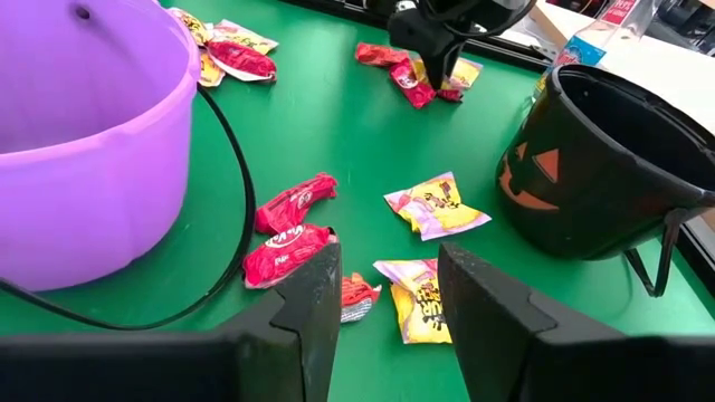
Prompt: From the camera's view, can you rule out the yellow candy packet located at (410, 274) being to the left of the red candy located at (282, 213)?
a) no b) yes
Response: b)

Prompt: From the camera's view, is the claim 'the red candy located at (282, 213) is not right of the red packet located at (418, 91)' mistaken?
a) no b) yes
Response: a)

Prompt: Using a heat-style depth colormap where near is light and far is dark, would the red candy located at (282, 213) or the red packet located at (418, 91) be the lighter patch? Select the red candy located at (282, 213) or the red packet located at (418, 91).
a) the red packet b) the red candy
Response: b)

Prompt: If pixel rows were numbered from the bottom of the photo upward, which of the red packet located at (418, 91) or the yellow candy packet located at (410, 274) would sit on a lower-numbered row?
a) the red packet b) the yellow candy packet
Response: b)

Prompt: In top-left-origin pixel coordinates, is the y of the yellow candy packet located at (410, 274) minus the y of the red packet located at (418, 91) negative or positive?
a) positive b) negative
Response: a)

